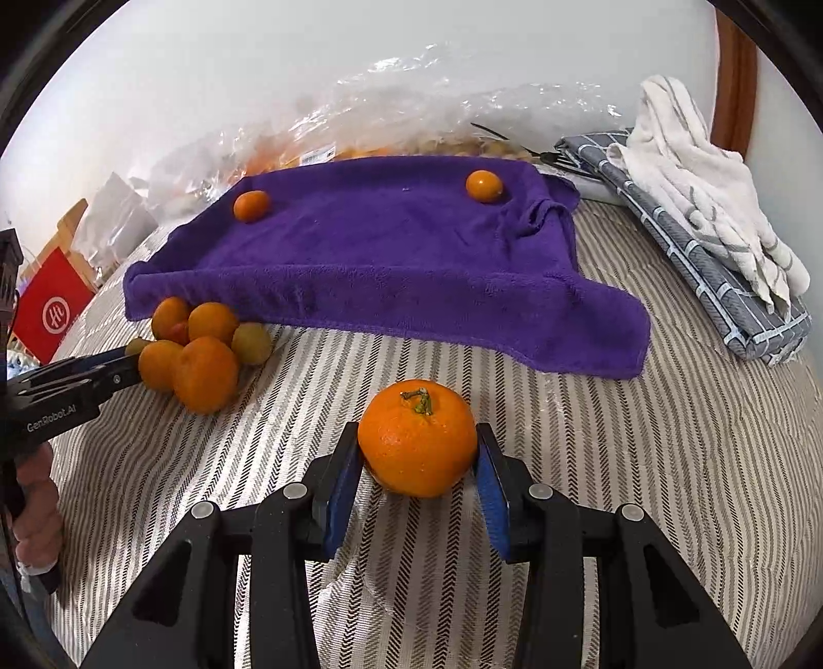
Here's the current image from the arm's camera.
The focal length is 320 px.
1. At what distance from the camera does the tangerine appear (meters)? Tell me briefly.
The tangerine sits about 0.095 m away.
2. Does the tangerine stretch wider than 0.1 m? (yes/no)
no
